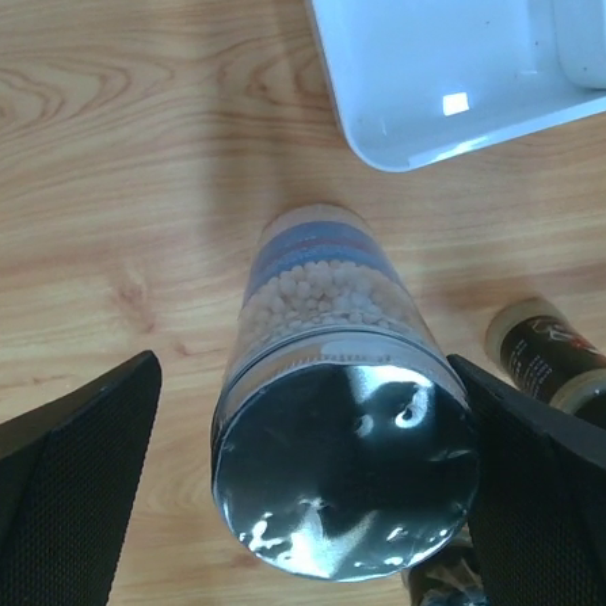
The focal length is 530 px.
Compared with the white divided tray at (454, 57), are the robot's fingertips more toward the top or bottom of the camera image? The robot's fingertips are nearer the bottom of the camera image than the white divided tray at (454, 57).
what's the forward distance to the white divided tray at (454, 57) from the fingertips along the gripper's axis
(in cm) Looks like 12.9 centimeters.
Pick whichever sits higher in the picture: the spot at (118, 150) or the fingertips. In the picture, the spot at (118, 150) appears higher than the fingertips.
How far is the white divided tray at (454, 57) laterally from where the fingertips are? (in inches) 2.4 inches right or so.
